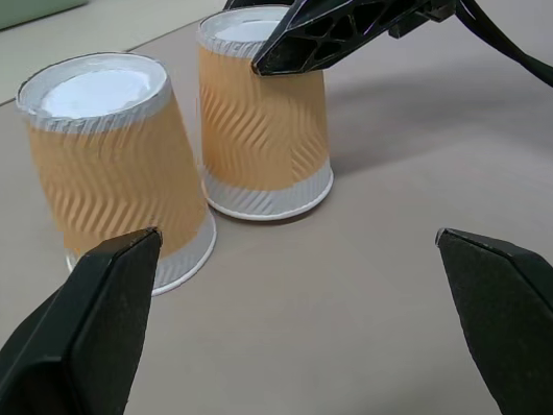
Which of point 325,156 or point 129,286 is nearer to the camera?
point 129,286

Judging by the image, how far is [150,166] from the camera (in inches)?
6.06

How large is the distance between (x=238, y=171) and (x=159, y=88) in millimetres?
57

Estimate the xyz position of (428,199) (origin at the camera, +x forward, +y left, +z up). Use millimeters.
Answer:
(223, -81, 4)

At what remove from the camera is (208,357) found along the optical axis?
15.8cm

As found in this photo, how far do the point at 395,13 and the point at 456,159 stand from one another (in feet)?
0.392

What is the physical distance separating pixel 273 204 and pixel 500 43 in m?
0.164

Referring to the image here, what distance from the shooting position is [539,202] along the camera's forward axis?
0.724 feet

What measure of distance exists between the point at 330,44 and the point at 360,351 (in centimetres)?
11.8

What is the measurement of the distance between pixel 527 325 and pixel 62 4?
1.628 ft

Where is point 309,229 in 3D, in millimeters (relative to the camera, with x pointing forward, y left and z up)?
(208, -16, -11)

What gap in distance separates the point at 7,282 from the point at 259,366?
0.123 m

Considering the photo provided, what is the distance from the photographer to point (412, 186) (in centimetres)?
23.1

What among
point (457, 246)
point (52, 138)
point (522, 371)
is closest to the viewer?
point (522, 371)

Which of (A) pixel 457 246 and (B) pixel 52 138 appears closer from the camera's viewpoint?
(A) pixel 457 246

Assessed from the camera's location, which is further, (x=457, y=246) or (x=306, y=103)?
(x=306, y=103)

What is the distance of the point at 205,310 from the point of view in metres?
0.174

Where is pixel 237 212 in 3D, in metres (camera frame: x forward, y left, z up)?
(0.206, 0.020, -0.002)

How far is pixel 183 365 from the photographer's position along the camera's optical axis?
0.155 m

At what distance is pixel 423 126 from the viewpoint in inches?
10.70

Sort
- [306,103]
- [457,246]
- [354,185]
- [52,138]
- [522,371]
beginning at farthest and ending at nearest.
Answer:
[354,185] → [306,103] → [52,138] → [457,246] → [522,371]

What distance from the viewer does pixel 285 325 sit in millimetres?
169

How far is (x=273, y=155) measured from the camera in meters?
0.188
